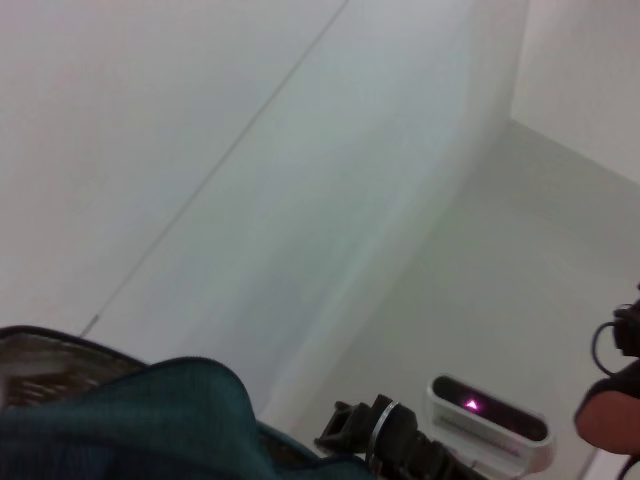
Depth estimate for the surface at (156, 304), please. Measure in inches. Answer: I'd estimate 30 inches.
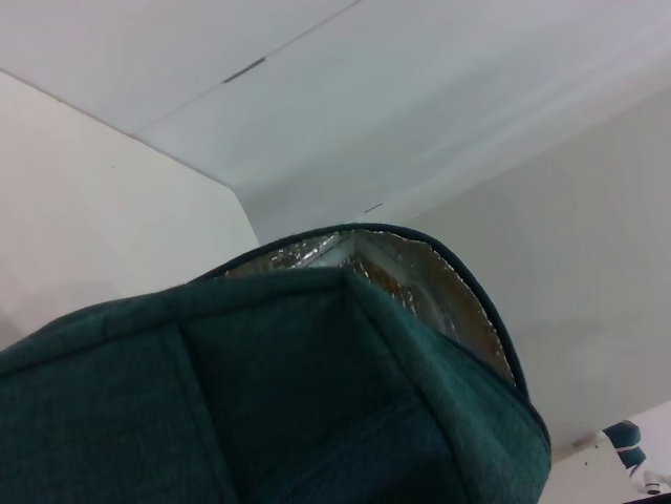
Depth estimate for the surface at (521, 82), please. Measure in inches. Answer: I'd estimate 35 inches.
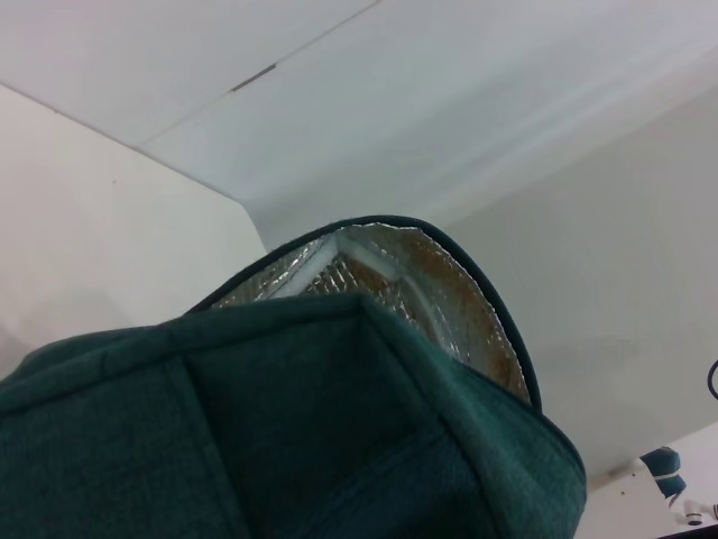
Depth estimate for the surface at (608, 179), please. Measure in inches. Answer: I'd estimate 54 inches.
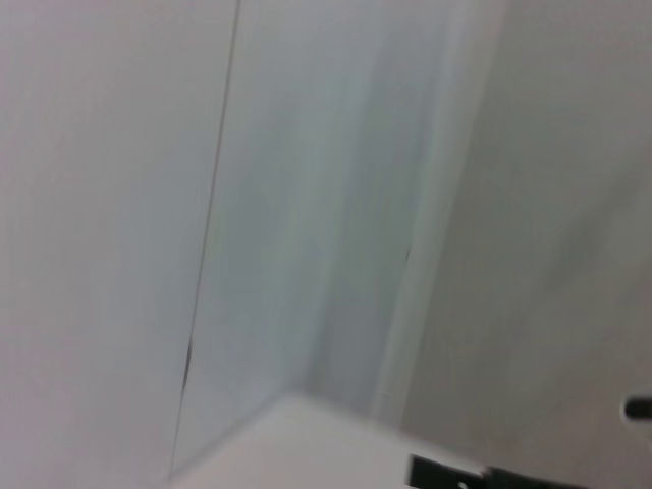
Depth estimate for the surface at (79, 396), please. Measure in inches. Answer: I'd estimate 19 inches.
